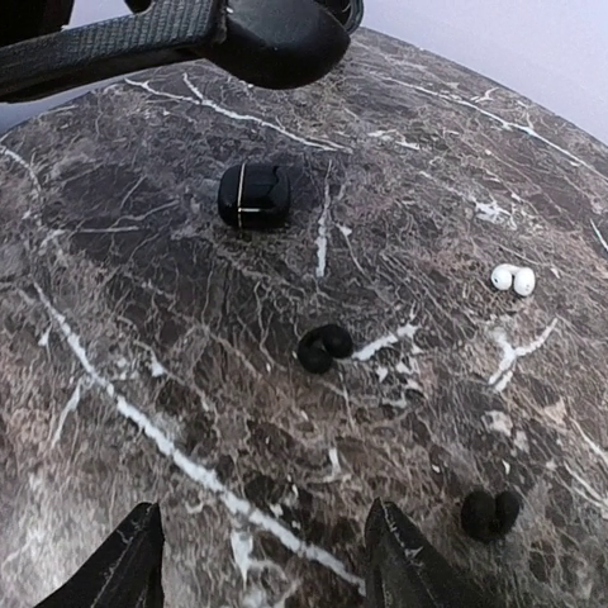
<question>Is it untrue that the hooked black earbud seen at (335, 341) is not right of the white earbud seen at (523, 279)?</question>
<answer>No</answer>
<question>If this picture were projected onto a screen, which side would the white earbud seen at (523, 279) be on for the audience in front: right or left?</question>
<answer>Right</answer>
